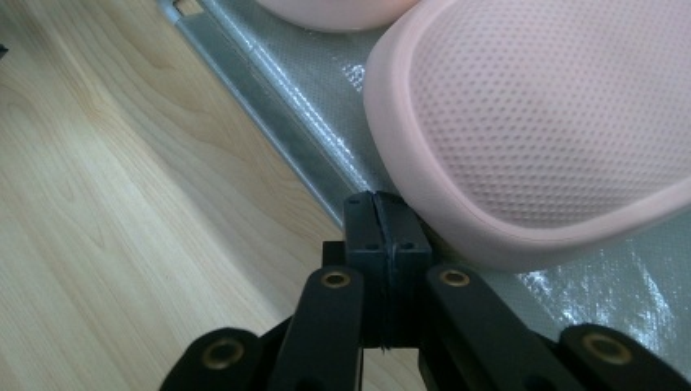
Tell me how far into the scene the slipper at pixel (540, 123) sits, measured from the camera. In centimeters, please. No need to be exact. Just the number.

10

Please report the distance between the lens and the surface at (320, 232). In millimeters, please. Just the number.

295

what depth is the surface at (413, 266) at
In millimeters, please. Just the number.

78

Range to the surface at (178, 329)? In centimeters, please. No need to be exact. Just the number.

28

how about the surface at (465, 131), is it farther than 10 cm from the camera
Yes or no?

No

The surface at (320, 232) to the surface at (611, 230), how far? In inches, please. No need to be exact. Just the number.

9

